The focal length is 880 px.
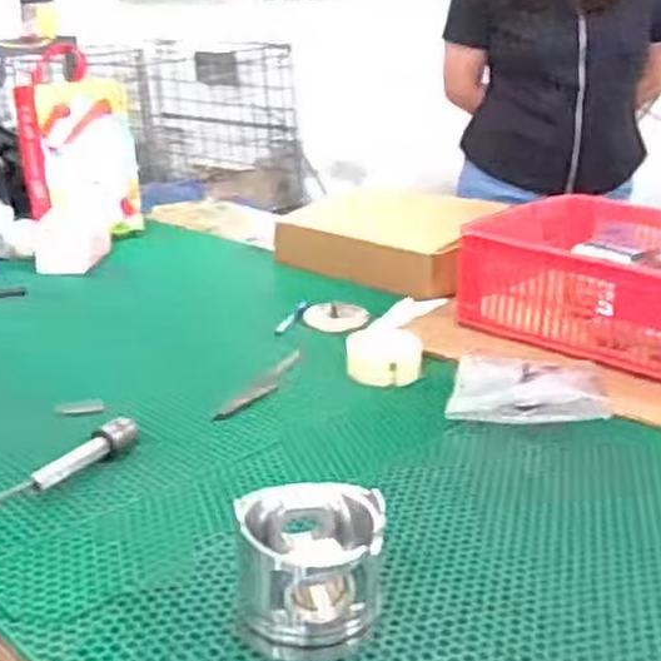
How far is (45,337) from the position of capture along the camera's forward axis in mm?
1329

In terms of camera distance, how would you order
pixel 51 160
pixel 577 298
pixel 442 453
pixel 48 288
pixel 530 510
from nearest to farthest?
pixel 530 510
pixel 442 453
pixel 577 298
pixel 48 288
pixel 51 160

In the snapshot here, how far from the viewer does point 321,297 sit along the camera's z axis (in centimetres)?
154.5

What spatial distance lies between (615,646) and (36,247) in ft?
4.095

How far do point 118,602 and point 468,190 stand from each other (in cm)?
134.7

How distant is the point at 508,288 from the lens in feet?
4.170

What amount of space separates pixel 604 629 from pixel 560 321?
1.946 ft

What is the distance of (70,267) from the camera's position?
1.574 meters

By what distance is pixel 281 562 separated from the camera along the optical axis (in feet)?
2.157

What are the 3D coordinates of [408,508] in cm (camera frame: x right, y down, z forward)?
(7.5, 17.0, 85.3)

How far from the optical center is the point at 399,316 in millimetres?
1391

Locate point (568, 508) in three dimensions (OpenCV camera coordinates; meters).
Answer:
(0.231, 0.172, 0.861)

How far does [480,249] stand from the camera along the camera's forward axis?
4.225 feet

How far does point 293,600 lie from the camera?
0.654 m

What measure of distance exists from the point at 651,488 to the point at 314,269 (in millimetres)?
829

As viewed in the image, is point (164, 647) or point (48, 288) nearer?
point (164, 647)

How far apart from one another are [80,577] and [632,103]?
4.680 ft

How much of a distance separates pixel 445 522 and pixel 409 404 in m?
0.253

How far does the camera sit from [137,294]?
150.9cm

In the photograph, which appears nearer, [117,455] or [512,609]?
[512,609]

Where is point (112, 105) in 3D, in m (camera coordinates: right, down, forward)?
(-0.421, -0.434, 1.673)

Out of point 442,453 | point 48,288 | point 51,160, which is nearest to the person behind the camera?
point 442,453

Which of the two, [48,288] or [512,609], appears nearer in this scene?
[512,609]
